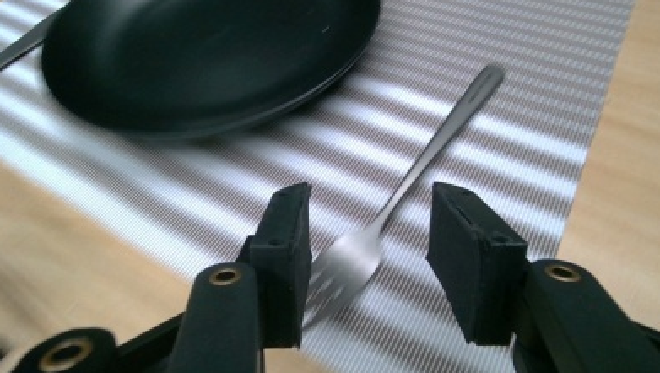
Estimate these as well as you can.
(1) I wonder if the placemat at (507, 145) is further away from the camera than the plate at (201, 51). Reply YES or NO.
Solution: NO
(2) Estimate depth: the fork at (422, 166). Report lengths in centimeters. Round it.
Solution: Somewhere near 18 centimeters.
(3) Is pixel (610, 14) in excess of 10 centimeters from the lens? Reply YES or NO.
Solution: YES
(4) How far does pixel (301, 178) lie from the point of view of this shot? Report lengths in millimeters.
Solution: Estimated at 189 millimeters.
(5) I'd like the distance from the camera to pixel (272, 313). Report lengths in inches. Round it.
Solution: Roughly 3 inches from the viewpoint.
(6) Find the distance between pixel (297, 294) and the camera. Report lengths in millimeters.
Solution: I'd estimate 76 millimeters.
